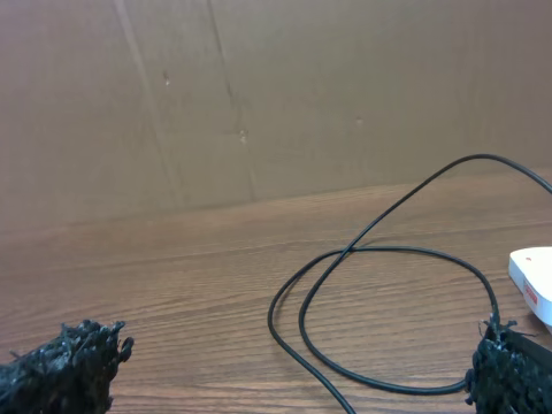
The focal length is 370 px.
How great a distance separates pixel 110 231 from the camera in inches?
26.94

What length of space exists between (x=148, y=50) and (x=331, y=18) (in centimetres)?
28.6

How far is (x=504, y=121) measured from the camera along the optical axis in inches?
21.44

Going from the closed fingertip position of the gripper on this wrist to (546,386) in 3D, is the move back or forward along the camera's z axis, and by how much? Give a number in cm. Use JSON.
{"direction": "back", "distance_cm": 2.8}

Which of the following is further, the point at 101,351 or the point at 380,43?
the point at 380,43

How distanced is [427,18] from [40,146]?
26.81 inches

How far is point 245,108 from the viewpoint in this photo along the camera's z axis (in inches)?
23.85

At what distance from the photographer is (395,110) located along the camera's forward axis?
0.567 m

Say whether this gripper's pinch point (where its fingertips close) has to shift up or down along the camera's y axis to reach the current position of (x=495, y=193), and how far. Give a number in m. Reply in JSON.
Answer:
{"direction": "up", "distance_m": 0.053}

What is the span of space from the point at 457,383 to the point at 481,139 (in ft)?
1.373

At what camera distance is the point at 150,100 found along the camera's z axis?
627 millimetres

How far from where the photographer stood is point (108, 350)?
0.306 feet

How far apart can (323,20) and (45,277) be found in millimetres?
559

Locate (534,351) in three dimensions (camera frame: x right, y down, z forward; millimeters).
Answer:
(53, 30, 72)

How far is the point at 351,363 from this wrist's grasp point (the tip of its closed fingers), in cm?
24.5

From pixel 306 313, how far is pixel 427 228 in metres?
0.205

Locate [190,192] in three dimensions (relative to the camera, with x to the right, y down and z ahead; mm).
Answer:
(-153, -26, 686)

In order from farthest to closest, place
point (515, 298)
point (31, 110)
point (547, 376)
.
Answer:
point (31, 110)
point (515, 298)
point (547, 376)

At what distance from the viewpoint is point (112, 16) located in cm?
58.3

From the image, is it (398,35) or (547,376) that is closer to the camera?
(547,376)

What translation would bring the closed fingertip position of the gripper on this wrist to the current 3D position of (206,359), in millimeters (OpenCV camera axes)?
(-71, 109, 261)

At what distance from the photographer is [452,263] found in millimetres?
399

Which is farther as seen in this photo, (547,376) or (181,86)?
(181,86)

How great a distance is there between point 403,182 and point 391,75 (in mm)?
173

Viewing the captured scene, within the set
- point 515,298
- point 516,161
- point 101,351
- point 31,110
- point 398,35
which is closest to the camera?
point 101,351

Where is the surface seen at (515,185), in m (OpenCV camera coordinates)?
(0.351, -0.031, 0.521)

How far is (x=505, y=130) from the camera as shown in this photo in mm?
550
